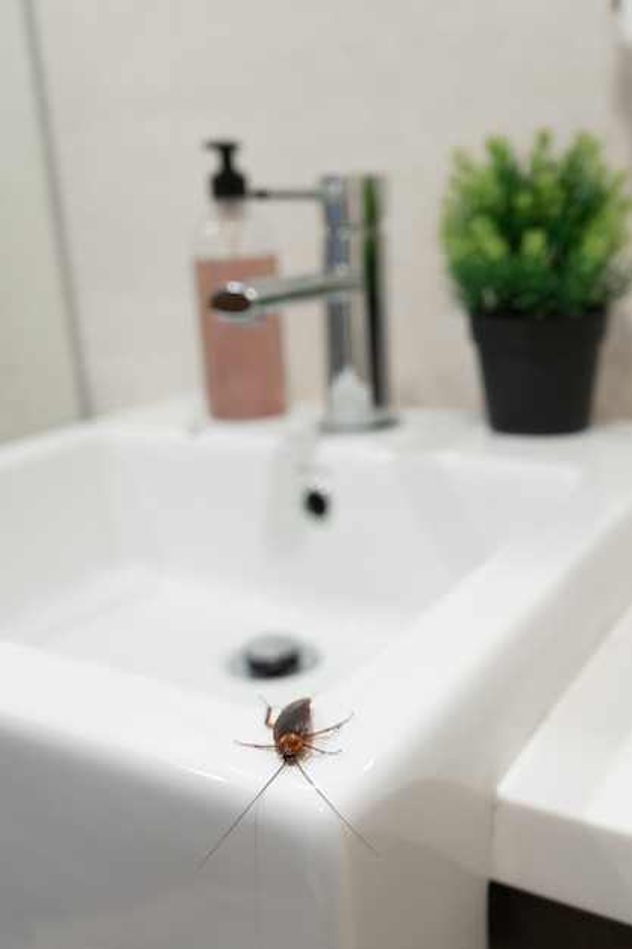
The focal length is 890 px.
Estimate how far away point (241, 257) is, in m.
0.772
